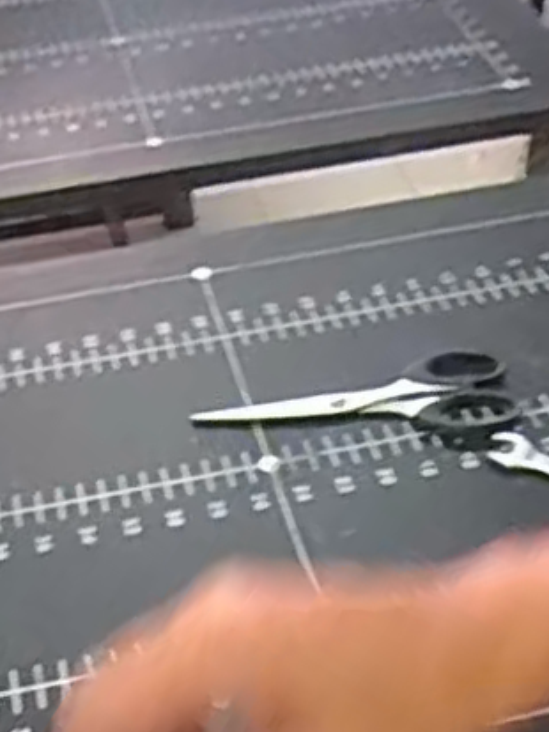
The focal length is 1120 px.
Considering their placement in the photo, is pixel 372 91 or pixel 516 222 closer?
pixel 516 222

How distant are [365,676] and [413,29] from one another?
0.713 meters

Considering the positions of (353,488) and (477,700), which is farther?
(353,488)

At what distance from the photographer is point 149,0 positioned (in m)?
0.970

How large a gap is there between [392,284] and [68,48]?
0.399 meters

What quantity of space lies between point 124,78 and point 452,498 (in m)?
0.472

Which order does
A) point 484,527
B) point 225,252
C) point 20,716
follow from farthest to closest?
point 225,252, point 484,527, point 20,716

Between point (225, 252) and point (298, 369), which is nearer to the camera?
point (298, 369)

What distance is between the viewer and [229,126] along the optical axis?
799 mm

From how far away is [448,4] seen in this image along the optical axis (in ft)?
3.081

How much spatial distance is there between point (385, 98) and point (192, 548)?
0.433 metres

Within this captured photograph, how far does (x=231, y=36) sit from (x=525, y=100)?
0.239 m

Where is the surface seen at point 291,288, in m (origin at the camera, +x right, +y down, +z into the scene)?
(0.009, -0.043, 0.642)

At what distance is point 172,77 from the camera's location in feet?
2.799

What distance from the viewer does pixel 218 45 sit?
90.0 centimetres

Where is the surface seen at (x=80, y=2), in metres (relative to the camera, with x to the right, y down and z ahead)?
(-0.162, -0.299, 0.972)

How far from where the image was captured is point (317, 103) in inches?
32.14

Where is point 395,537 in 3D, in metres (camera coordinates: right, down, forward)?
(0.054, 0.077, 0.498)

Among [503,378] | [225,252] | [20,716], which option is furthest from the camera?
[225,252]

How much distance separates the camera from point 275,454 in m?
0.537

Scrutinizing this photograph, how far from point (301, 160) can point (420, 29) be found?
0.694 ft

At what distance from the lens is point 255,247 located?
26.48 inches

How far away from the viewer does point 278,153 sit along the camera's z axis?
774 millimetres
